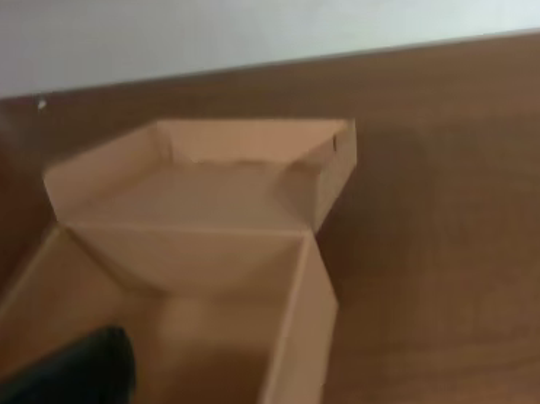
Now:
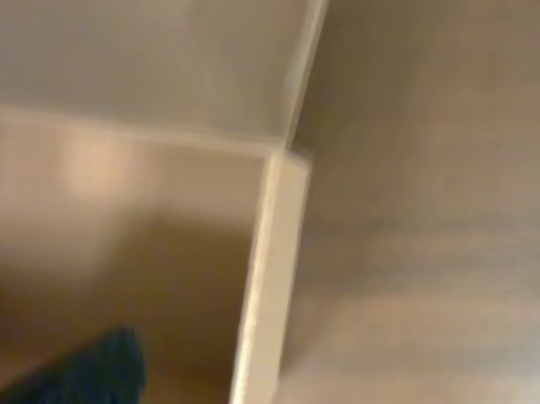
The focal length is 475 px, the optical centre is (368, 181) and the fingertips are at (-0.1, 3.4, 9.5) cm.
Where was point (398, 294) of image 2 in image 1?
[412, 399]
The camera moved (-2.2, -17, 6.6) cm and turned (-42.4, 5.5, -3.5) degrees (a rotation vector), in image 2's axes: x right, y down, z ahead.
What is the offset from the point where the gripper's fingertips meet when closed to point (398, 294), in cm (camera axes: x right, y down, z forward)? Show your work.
Match in image 1: (412, 399)
Lens distortion: small
Without the rotation = (412, 399) rotated by (42.4, -5.5, 3.5) degrees = (361, 30)
Parallax in y = 30 − 294 = -264 px
Pixels from centre = 30 − 181 = -151 px
Depth = (focal length × move down − pixels from centre × move ahead) ÷ parallax = (475 × (-17) − (-151) × 6.6) ÷ (-264) = (-8075 − (-996.6)) ÷ (-264) = -7078.4 ÷ (-264) = 26.8 cm
Right of the camera = (x − centre x) × depth ÷ focal length = (398 − 368) × 26.8 ÷ 475 = 1.7 cm
Down from the camera = (y − centre y) × depth ÷ focal length = (294 − 181) × 26.8 ÷ 475 = 6.4 cm
From the fingertips = (right, down, depth) − fingertips = (1.7, 6.4, 26.8) − (-0.1, 3.4, 9.5) = (1.8, 3.0, 17.3) cm
Would the fingertips close on that exact spot? no
